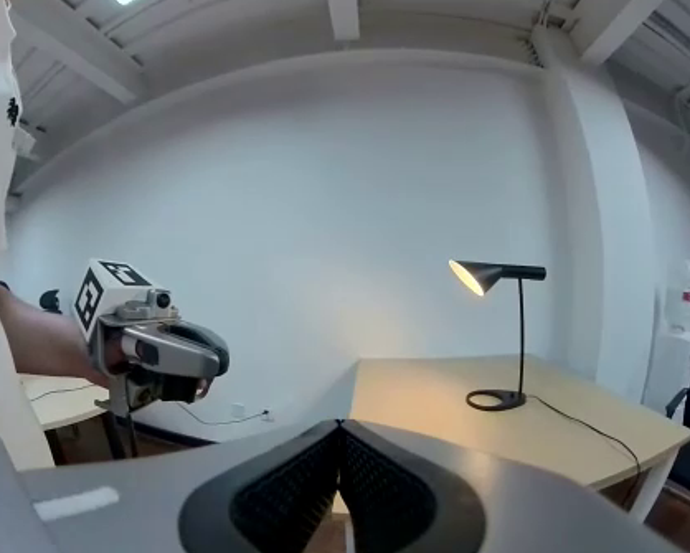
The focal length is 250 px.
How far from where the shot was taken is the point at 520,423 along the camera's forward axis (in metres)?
0.561

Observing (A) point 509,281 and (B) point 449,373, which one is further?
(A) point 509,281

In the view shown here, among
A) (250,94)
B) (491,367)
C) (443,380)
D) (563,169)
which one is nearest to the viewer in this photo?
(443,380)

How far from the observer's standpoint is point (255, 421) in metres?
1.412

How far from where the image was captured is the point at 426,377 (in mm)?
997

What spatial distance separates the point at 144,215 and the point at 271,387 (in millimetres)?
1556

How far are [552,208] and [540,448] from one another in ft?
4.478

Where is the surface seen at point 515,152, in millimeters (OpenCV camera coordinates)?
(1008, -760, 1257)

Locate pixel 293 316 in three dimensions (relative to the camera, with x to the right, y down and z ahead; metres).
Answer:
(-0.298, 0.224, 1.392)

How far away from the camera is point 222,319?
145.4 centimetres

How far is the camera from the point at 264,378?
1.407 metres

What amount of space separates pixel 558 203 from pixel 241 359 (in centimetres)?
216.2

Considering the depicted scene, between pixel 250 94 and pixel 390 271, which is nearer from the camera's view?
pixel 390 271

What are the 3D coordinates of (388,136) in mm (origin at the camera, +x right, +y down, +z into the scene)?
(249, -814, 1352)

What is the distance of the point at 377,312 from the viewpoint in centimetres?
133.0

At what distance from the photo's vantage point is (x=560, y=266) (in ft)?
3.947

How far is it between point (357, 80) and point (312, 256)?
3.824 ft

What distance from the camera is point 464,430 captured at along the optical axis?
577 millimetres

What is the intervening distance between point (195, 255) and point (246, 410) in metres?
1.065

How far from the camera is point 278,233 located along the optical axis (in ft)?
4.645

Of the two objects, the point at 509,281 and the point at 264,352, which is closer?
the point at 509,281

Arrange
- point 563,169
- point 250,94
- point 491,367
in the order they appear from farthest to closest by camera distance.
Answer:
1. point 250,94
2. point 563,169
3. point 491,367

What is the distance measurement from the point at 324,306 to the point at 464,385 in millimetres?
815
